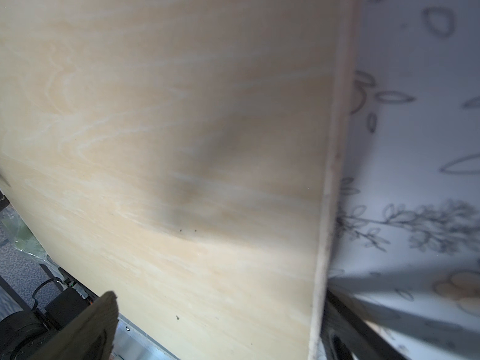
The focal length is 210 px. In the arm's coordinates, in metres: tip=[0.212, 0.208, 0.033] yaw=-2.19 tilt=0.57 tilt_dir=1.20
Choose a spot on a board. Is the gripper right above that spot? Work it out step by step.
Board: pixel (151, 120)
Spot straight below the gripper: (236, 268)
Gap right in the picture ≈ -0.037 m
Gap up in the picture ≈ 0.069 m
Picture right, in the arm's axes = (cos(yaw), sin(yaw)) = (cos(-2.19), sin(-2.19)) = (-0.580, -0.814)
Picture up, in the arm's axes = (-sin(yaw), cos(yaw)) = (0.814, -0.580)
Move = gap right × picture right + gap up × picture up = -0.037 × (-0.580, -0.814) + 0.069 × (0.814, -0.580) = (0.078, -0.010) m
Goal = tip + move = (0.212, 0.208) + (0.078, -0.010) = (0.290, 0.198) m
Length of the move = √(0.078² + (-0.010)²) = 0.079 m
Lined up (within 0.02 m)? 0.079 ≥ 0.02, so no
